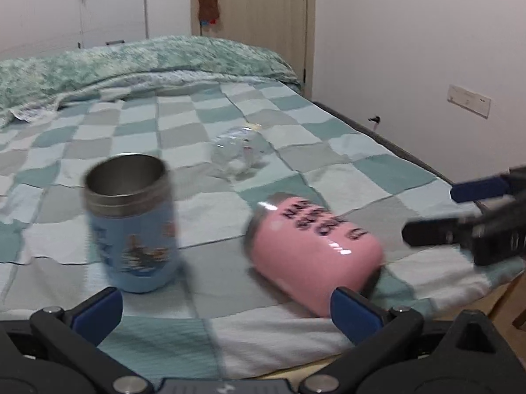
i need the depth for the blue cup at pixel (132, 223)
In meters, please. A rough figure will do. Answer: 0.25 m
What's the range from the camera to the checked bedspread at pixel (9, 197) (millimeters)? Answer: 443 mm
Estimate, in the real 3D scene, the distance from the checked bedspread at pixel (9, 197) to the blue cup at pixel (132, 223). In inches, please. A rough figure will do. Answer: 13 in
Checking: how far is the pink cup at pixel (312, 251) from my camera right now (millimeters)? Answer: 245 mm
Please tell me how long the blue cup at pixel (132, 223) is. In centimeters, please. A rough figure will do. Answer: 13 cm
